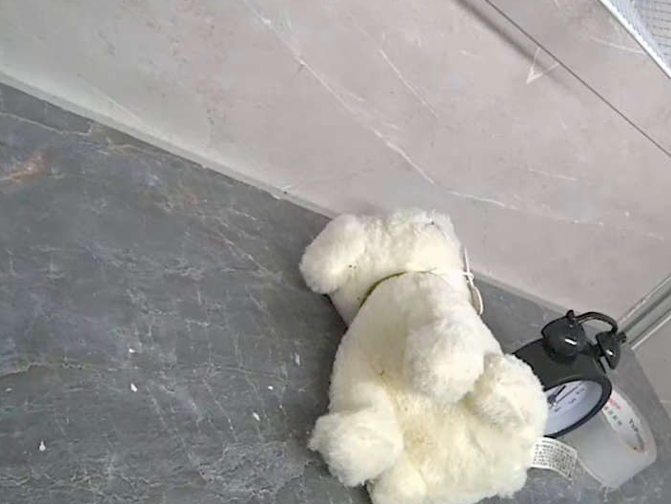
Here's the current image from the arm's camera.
Find the depth of the spot at pixel [266, 339].
approximately 47.0cm
depth from camera for the spot at pixel [601, 467]
approximately 58.1cm
For this image, determine the depth of the spot at pixel [390, 325].
approximately 42.8cm
How far away from the viewer does the spot at pixel [383, 43] sit?
approximately 56.9cm
Not the pixel distance, the real one: how far is the spot at pixel [266, 339] from the spot at pixel [358, 157]?
approximately 23.1cm
